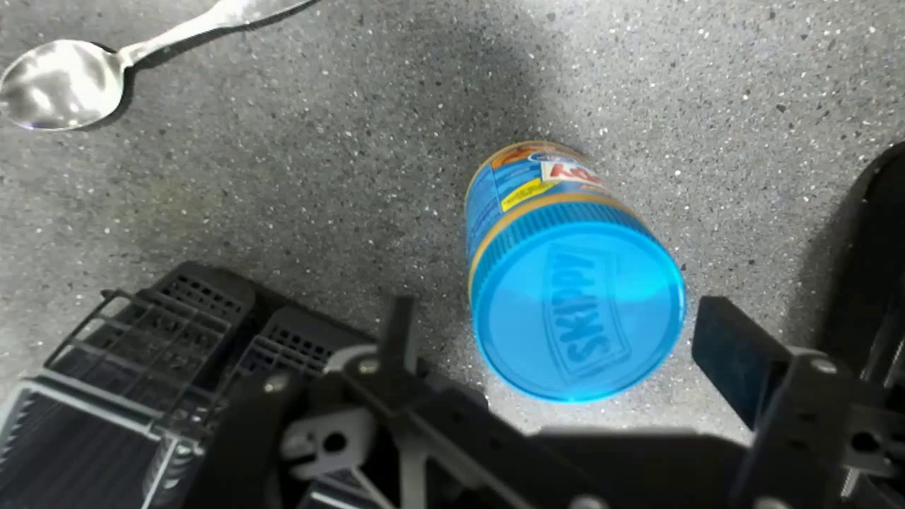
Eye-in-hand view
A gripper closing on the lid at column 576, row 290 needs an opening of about 7.0 cm.
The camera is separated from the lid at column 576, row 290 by 17.0 cm.
